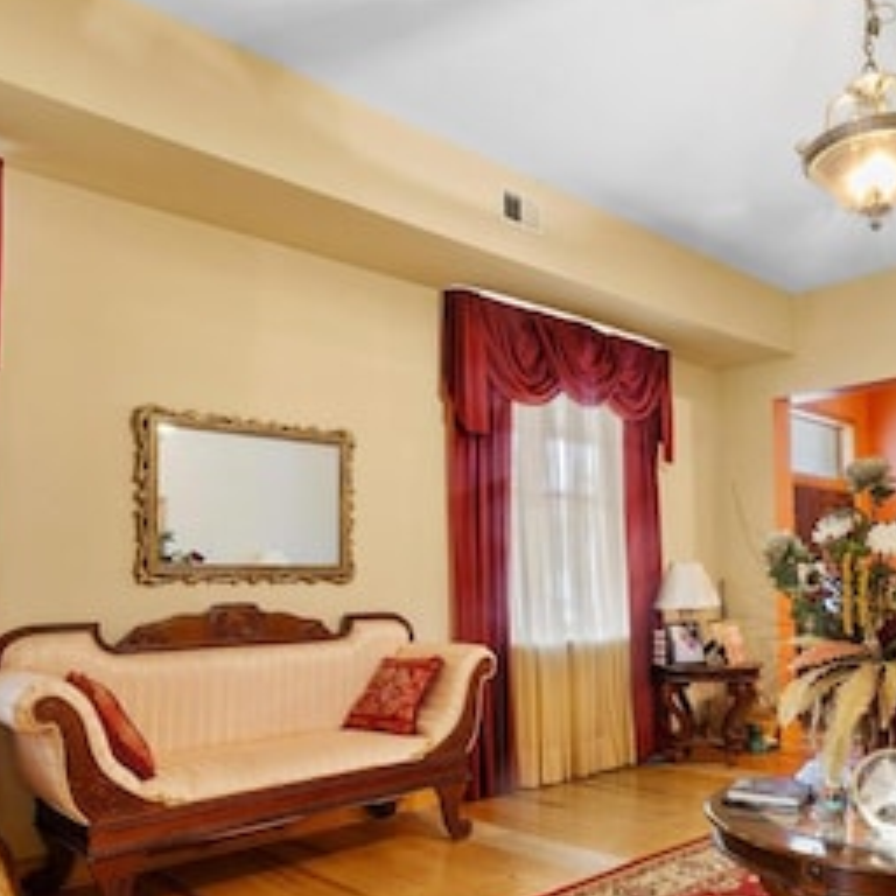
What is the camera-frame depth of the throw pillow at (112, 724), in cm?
294.7
